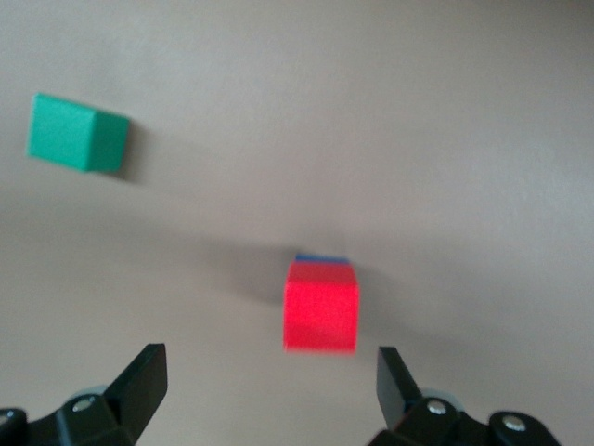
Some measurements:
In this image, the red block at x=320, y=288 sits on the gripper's right.
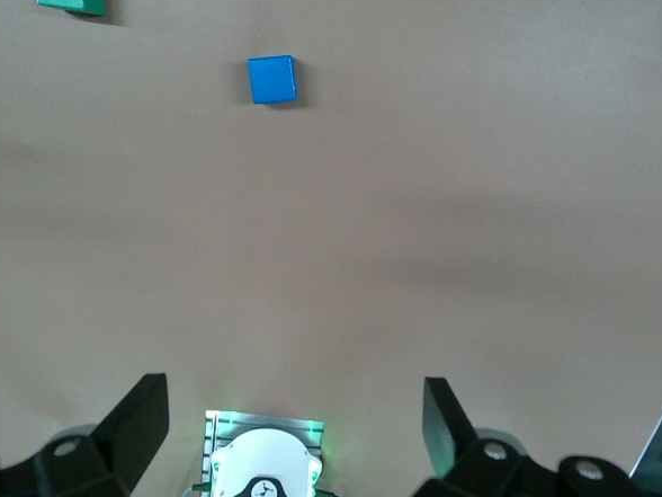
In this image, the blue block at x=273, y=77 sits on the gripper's left.
